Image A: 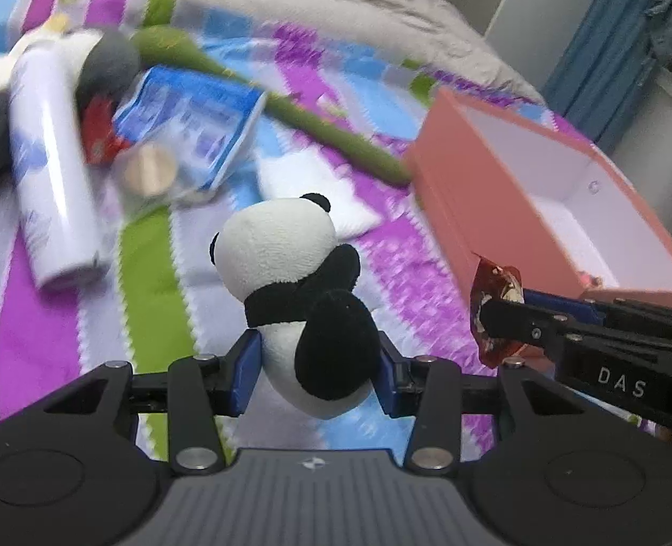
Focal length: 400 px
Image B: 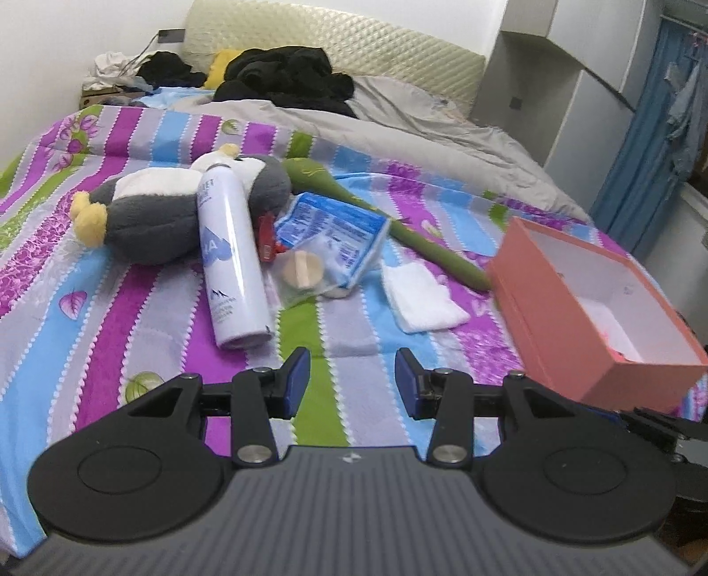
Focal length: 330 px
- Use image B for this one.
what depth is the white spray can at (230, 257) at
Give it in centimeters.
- 31.4 centimeters
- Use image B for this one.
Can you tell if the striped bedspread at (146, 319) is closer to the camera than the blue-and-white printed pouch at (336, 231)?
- yes
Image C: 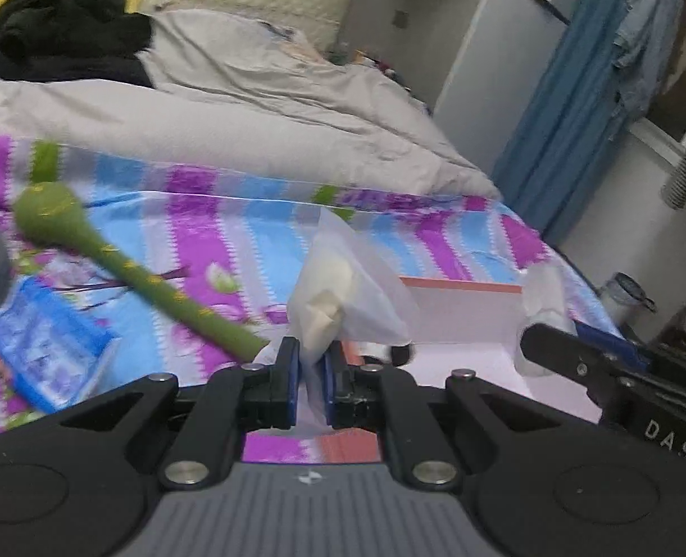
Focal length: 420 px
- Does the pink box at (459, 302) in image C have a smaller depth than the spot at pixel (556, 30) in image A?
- yes
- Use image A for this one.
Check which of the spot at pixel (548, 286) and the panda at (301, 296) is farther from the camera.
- the spot at pixel (548, 286)
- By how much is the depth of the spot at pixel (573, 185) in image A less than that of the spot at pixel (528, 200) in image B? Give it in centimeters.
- 25.4 centimeters
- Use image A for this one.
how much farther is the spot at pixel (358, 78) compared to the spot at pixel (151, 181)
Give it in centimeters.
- 30.8 centimeters
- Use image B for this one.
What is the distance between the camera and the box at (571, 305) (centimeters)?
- 31.5 centimeters
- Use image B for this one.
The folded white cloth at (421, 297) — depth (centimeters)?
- 43.3 centimeters
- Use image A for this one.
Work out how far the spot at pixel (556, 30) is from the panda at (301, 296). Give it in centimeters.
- 254.5 centimeters
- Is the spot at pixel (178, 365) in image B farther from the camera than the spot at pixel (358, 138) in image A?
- no
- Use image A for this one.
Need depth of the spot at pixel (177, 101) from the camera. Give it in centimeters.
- 33.7 centimeters
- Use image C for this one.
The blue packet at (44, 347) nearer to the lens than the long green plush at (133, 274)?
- yes
